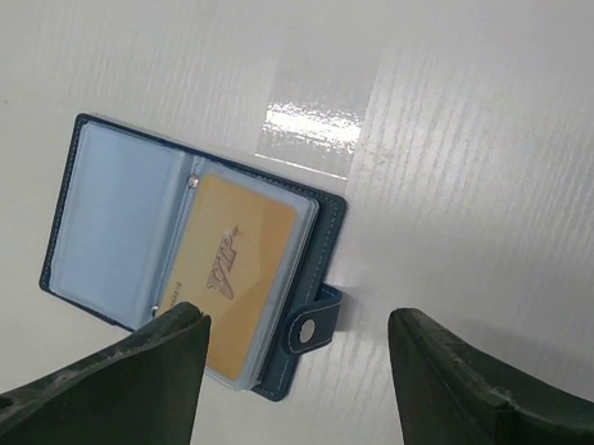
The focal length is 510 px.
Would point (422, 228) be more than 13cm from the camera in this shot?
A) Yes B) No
A) Yes
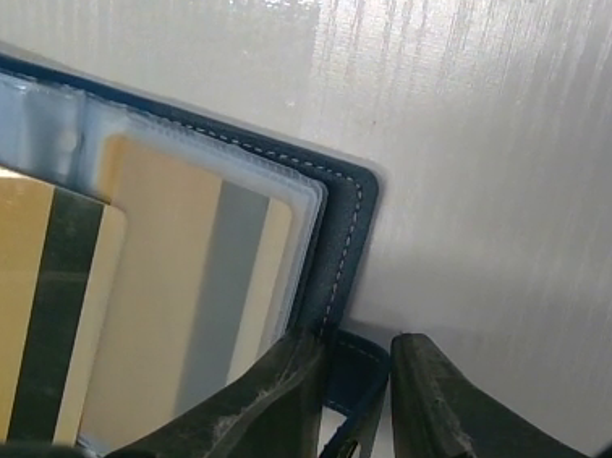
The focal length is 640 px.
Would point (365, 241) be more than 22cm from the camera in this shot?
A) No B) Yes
A) No
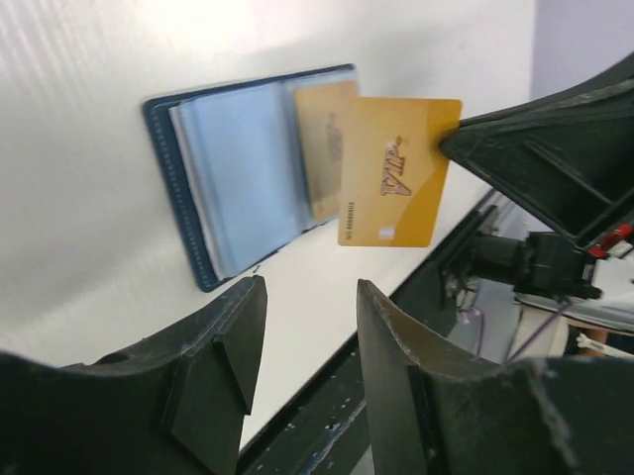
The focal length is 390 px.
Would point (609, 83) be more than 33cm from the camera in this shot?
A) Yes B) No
B) No
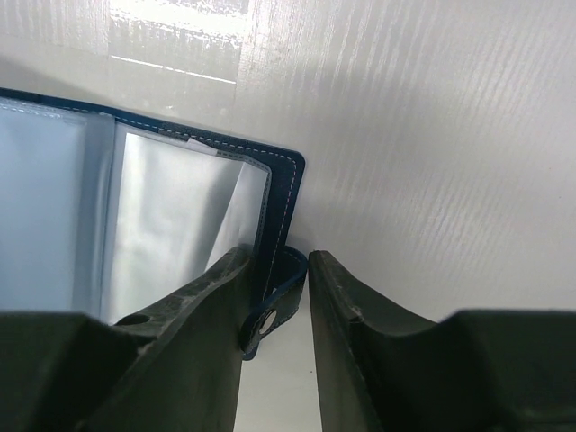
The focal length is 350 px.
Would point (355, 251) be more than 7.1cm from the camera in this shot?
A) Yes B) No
A) Yes
